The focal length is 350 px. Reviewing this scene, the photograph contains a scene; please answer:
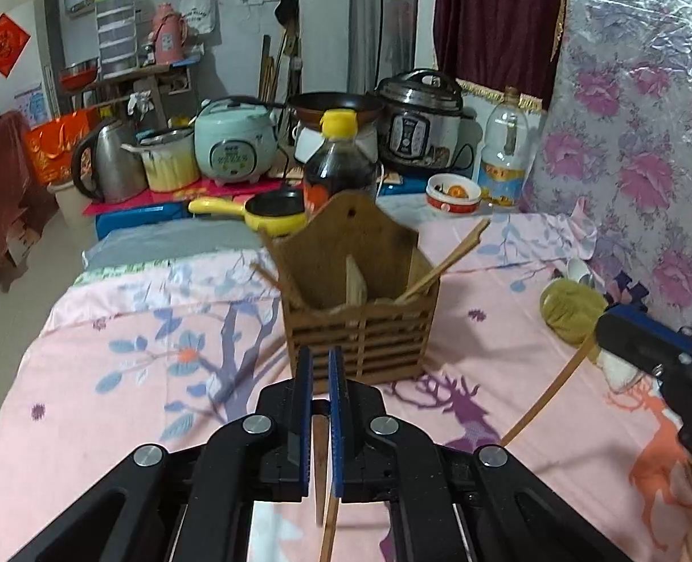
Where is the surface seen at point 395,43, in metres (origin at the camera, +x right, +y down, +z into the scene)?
(0.350, -1.529, 1.880)

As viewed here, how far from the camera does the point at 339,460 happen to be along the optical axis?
2.84 inches

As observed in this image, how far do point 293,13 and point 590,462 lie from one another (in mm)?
2385

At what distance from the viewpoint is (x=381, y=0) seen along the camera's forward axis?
5.470 ft

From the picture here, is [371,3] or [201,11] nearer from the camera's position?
[201,11]

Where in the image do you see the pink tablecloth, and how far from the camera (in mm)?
(102,427), 290 mm

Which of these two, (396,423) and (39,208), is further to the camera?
(39,208)

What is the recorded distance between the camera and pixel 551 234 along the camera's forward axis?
2.101 feet

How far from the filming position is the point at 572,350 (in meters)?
0.40

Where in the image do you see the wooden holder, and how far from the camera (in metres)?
[360,305], 0.307 metres

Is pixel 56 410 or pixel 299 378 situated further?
pixel 56 410

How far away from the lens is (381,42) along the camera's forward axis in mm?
1853

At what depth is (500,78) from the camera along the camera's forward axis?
746 millimetres

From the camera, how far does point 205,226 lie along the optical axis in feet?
2.29

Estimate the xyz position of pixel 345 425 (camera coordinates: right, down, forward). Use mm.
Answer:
(0, 36, 82)

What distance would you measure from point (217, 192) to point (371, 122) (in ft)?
1.42

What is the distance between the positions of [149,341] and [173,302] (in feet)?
0.26

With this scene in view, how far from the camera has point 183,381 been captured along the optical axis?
0.36m

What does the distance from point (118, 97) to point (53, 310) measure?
1695mm
